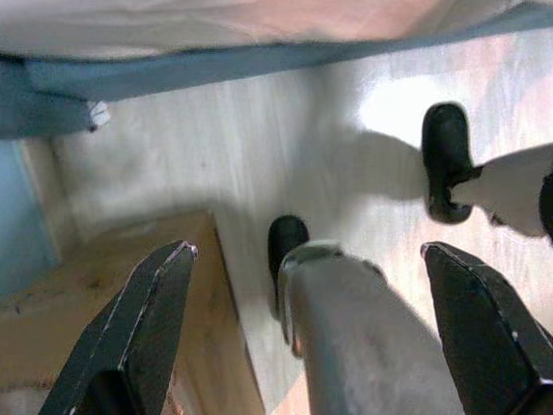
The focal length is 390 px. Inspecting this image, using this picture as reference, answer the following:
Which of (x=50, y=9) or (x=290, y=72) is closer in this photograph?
(x=50, y=9)

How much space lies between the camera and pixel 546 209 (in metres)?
0.323

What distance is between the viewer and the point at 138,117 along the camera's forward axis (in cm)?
63.2

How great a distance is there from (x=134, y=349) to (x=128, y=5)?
29.2 cm

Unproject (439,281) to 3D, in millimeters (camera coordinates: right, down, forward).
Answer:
(43, 20, 103)

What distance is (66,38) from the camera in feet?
1.087

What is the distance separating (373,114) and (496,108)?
0.671 ft

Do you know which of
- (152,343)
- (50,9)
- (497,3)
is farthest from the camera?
(497,3)

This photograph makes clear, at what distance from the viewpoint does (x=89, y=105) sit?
23.64 inches

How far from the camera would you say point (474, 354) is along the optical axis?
82 mm

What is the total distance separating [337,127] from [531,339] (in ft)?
1.940

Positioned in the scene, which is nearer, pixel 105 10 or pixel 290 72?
pixel 105 10

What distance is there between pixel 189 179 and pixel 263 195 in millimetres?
125

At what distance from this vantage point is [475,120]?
2.101ft

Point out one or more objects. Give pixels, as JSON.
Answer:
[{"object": "wooden box", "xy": [53, 334]}]

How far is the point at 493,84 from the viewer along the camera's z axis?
0.629 m

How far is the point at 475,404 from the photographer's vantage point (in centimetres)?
8.1

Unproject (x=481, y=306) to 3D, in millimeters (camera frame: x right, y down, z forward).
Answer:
(43, 21, 81)
